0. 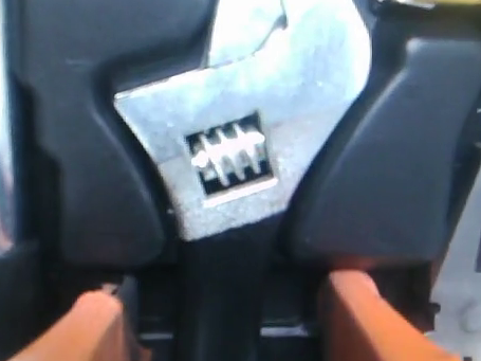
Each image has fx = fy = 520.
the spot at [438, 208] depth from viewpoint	109 millimetres
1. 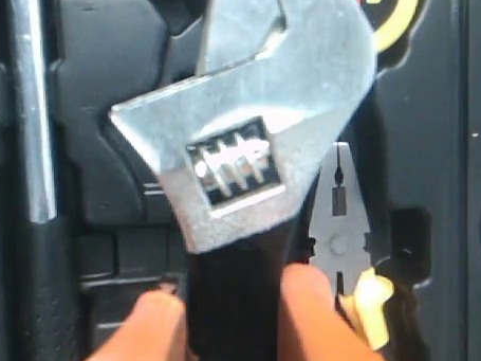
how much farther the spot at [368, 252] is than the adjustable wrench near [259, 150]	113 millimetres
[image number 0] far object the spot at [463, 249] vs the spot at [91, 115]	the spot at [463, 249]
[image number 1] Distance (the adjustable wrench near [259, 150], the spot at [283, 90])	11 millimetres
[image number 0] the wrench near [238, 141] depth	99 millimetres
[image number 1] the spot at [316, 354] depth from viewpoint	84 millimetres
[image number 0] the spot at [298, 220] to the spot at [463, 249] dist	44 millimetres
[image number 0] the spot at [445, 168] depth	106 millimetres
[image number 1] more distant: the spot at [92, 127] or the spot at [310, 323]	the spot at [92, 127]
